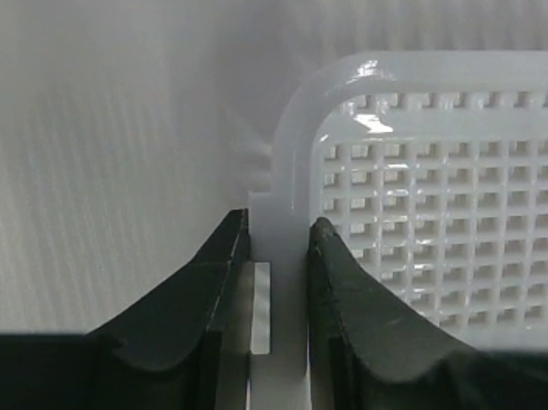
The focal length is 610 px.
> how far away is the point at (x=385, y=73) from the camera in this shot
Around 15.9 centimeters
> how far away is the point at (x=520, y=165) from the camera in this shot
Around 17.8 centimeters
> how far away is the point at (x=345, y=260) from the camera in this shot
Around 11.3 centimeters
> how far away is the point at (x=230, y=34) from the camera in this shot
Around 14.8 centimeters
